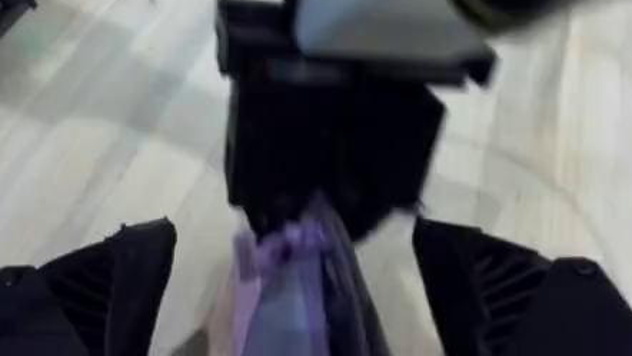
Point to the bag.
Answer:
(286, 330)

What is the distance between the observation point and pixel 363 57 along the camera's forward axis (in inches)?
7.26

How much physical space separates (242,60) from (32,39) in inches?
12.20

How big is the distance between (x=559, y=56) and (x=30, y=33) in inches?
16.67

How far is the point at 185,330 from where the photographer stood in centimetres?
29.7

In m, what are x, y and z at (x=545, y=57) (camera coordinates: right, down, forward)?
(0.183, -0.096, 0.431)

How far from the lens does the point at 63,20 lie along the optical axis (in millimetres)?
419

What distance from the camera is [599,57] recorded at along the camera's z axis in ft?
1.428

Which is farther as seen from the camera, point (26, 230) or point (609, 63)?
point (609, 63)

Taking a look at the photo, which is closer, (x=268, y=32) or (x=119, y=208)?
(x=268, y=32)

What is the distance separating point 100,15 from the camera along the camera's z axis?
42.5cm

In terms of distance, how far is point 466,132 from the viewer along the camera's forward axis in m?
0.386

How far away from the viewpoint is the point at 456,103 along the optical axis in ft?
1.312

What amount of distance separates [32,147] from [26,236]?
2.69 inches

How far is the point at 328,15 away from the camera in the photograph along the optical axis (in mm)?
164

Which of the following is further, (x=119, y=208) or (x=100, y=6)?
(x=100, y=6)

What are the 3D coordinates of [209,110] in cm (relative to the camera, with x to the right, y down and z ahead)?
(-7.8, -4.9, 38.1)

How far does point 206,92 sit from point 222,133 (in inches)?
1.59
